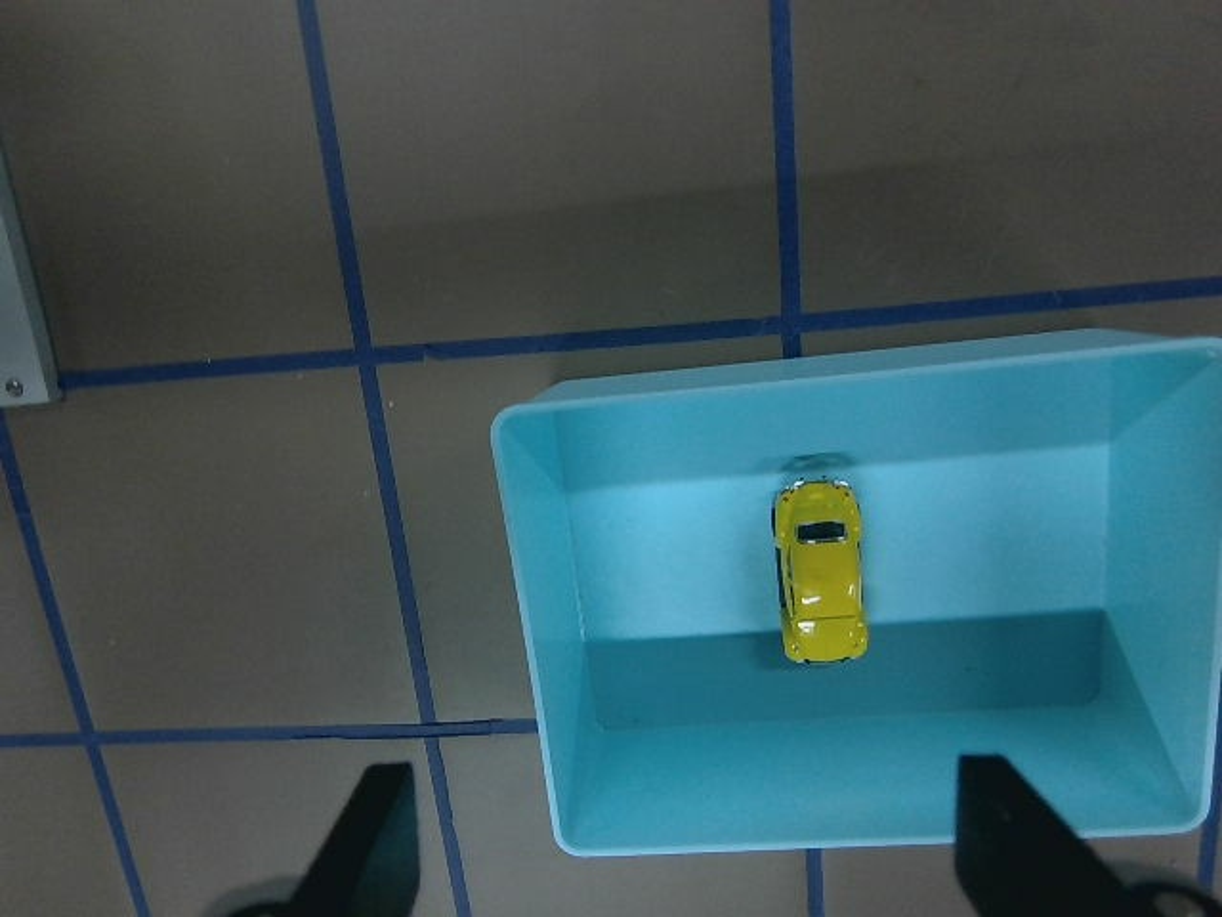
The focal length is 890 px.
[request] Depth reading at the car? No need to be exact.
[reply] 476 mm
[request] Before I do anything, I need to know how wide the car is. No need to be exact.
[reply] 44 mm
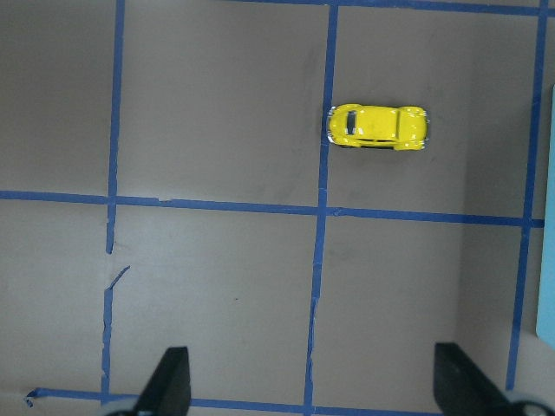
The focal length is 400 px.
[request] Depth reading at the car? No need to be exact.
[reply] 443 mm
